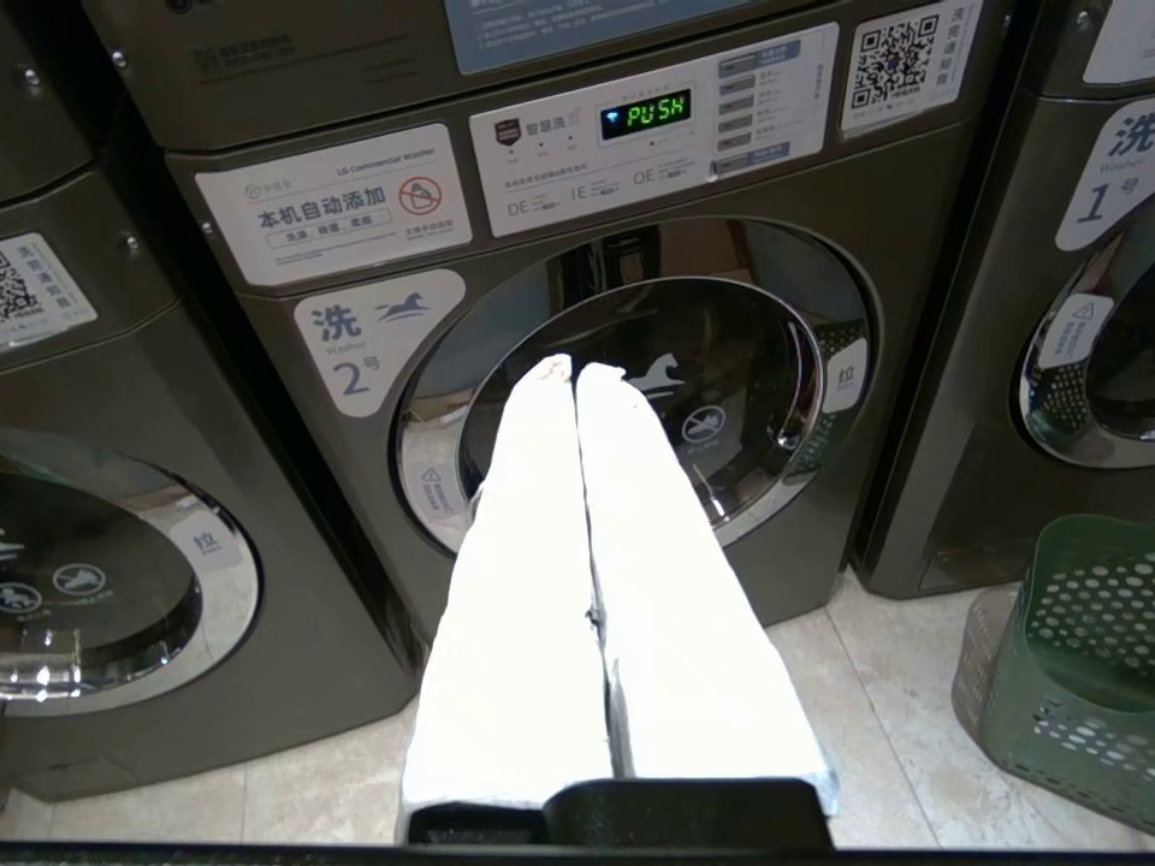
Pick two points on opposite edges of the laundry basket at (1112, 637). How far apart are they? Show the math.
Real size: about 39.7 cm
Endpoints: (1112, 518), (1112, 816)
Size in the image = 816 - 518 = 298 px
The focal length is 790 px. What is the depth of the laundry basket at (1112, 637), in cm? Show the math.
Distance = focal length * real size / size in the image = 790 * 39.7 / 298 = 105.2 cm
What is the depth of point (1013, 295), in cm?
81.4
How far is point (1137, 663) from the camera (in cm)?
111.4
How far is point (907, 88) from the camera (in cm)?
63.1
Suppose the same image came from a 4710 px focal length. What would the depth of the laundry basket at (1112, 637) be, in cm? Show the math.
Distance = focal length * real size / size in the image = 4710 * 39.7 / 298 = 627.5 cm
